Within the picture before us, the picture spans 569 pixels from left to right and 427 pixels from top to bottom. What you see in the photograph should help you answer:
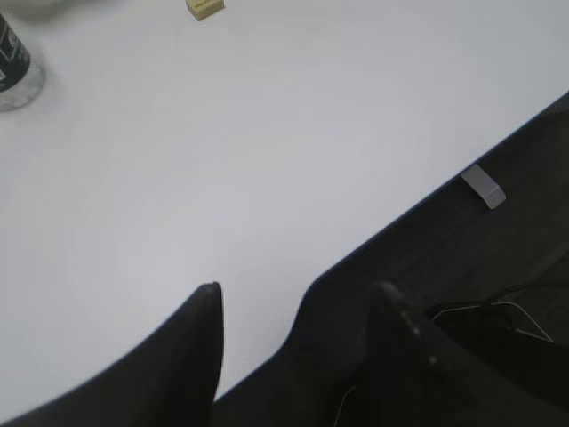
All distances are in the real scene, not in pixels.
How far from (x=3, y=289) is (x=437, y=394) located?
347mm

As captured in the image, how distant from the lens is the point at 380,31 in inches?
17.00

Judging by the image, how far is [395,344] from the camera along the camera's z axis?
94 millimetres

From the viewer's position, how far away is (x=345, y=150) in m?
0.375

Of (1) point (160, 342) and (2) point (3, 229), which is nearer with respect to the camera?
(1) point (160, 342)

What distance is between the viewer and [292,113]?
39.2 cm

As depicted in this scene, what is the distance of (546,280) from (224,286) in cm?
93.0

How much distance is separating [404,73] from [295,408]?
2.429ft

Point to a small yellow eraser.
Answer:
(205, 8)

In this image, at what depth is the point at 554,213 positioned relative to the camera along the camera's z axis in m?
1.069

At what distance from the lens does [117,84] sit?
0.406m

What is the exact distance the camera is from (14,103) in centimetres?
37.7

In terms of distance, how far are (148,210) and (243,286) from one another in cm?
10.0

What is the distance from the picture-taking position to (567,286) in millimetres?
979

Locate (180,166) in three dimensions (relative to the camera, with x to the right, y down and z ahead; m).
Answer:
(-0.088, -0.025, 0.369)

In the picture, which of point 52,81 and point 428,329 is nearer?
point 428,329

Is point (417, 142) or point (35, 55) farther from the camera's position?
point (35, 55)

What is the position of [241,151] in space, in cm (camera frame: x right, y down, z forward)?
(-3.7, -3.9, 37.5)
